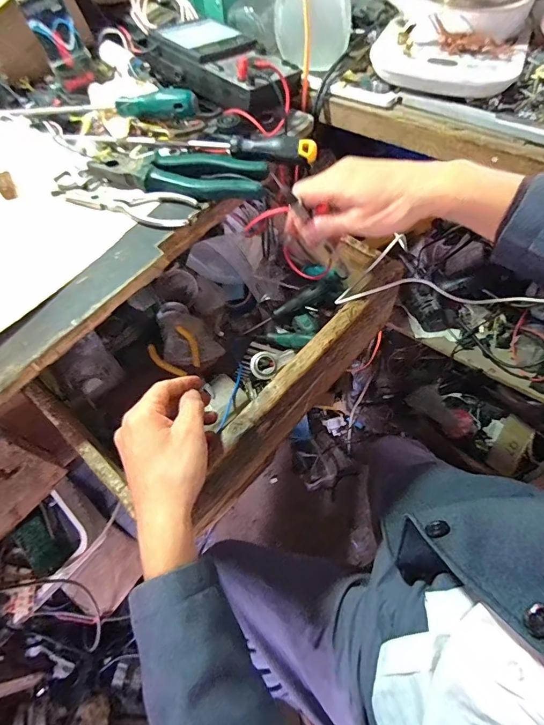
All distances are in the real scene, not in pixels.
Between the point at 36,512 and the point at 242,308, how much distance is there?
57.3cm

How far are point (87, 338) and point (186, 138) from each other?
26.5 cm

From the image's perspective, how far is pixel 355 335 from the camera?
50.0 centimetres

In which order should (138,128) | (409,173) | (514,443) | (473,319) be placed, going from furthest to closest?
(514,443)
(473,319)
(138,128)
(409,173)

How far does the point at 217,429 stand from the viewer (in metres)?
0.456

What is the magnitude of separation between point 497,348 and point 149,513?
68.9cm

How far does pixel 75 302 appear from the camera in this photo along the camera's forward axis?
1.264 ft

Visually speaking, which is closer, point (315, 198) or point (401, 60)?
point (315, 198)

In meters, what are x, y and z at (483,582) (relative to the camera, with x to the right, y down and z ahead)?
(0.149, 0.155, 0.284)

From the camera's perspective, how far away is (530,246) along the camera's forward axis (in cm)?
33.3

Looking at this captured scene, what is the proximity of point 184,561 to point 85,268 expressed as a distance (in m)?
0.290

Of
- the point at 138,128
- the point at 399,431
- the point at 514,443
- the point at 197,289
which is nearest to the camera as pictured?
the point at 138,128

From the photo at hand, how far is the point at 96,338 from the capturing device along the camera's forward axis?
1.629ft

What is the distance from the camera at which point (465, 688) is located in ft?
0.925

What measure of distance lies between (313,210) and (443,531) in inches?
12.80

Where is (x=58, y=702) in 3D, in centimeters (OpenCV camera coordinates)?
(-43.8, 69.9, 82.8)

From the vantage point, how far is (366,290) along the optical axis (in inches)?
18.63

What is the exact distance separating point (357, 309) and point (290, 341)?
101 mm

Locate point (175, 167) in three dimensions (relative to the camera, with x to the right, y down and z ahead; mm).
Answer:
(-105, -212, 439)

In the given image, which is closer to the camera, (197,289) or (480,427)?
(197,289)

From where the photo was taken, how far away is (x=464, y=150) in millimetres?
452

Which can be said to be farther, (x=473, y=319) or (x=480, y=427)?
(x=480, y=427)

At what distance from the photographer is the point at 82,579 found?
0.884 meters
